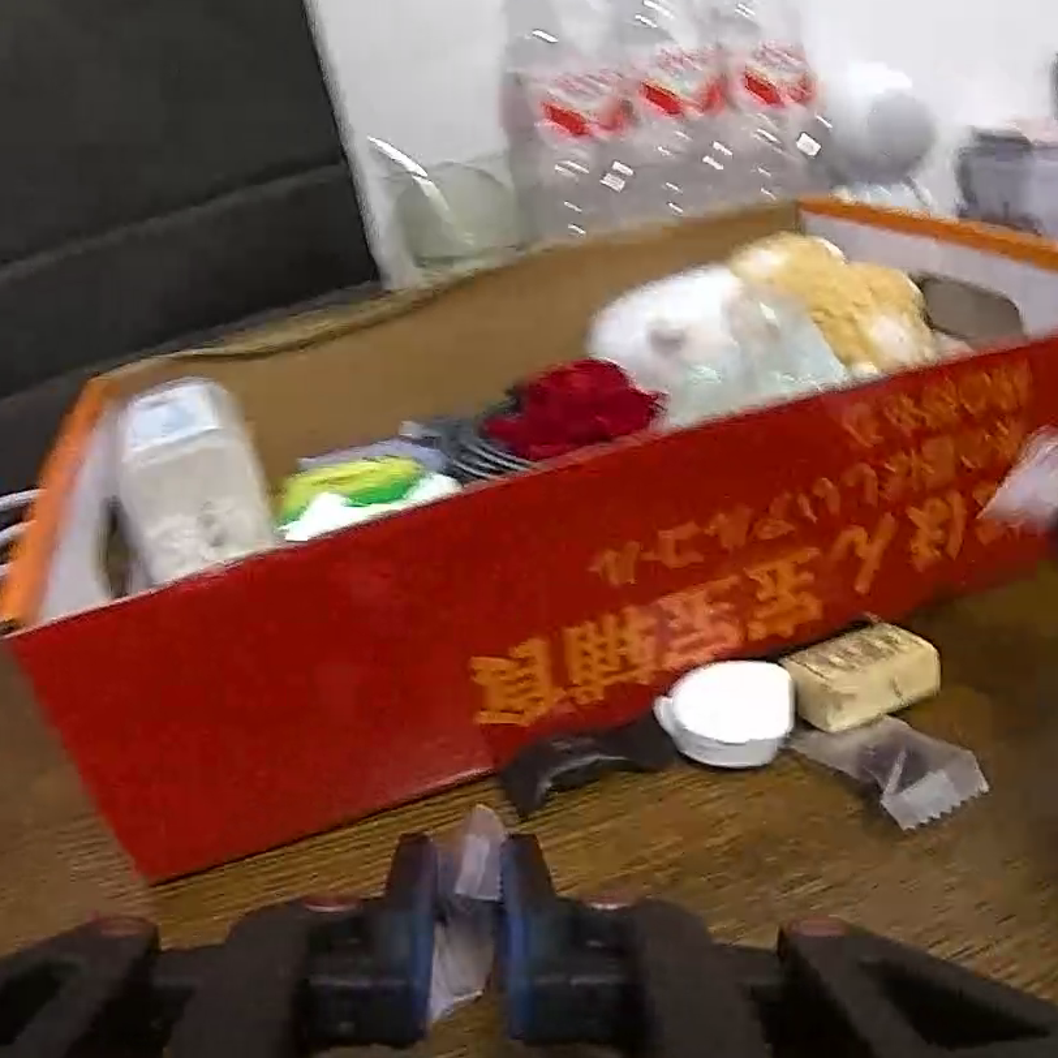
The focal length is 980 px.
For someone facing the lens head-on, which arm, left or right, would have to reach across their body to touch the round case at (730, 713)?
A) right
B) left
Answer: A
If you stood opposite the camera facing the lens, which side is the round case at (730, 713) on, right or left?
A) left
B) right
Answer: A
